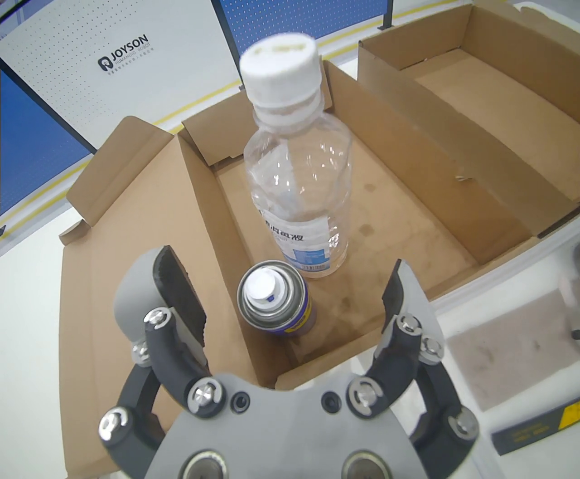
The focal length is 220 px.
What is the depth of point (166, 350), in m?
0.074
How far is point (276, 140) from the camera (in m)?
0.098
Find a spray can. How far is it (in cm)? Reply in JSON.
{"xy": [276, 301], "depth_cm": 11.8}
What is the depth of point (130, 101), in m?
1.695
